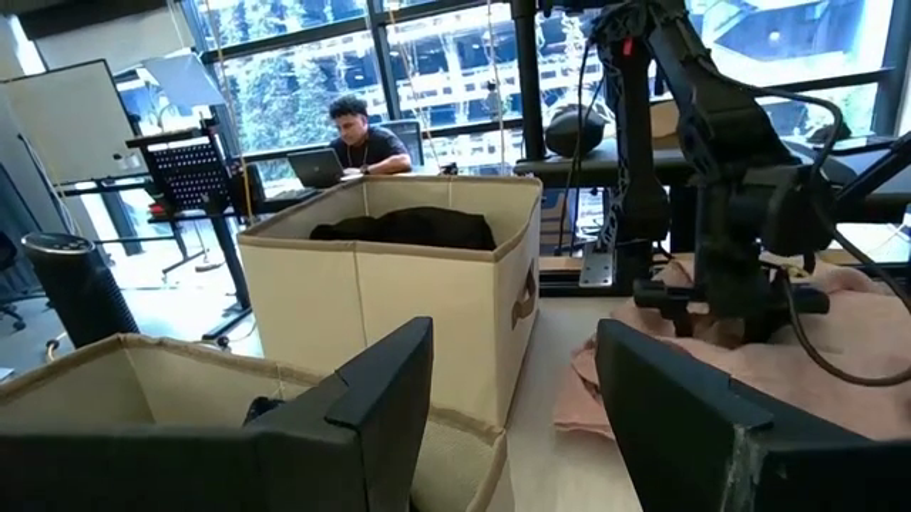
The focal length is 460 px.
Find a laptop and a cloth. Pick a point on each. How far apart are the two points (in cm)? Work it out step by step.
Laptop: at (315, 164), depth ≈ 261.8 cm
Cloth: at (859, 334), depth ≈ 43.5 cm
Gap across the image ≈ 135.3 cm
Depth gap = 261.8 − 43.5 = 218.3 cm
Total distance = √(gap across the image² + depth gap²) = √(135.3² + 218.3²) = 256.8 cm
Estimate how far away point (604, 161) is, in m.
1.040
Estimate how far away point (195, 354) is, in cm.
29.3
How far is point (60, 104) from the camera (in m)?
3.456
